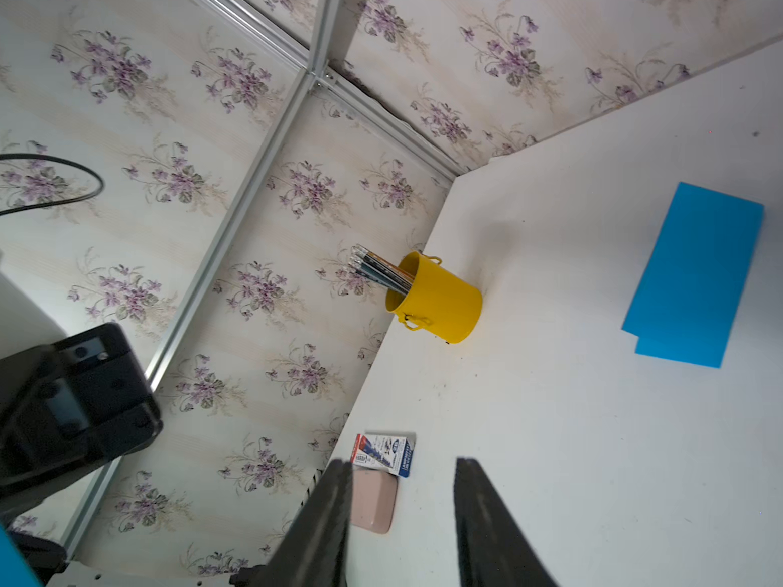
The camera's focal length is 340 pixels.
### Determine the left-right offset of the blue paper at <682, 309> from the fingertips. [millimetres] Count right as positive.
207

### Determine the left-right offset of the yellow pencil cup from the fingertips. [millimetres] Positive means right.
60

### By how much should the gripper move forward to bring its tips level with the yellow pencil cup, in millimetres?
350

### how far ahead along the gripper direction is the blue paper at <682, 309>
[millimetres]
152

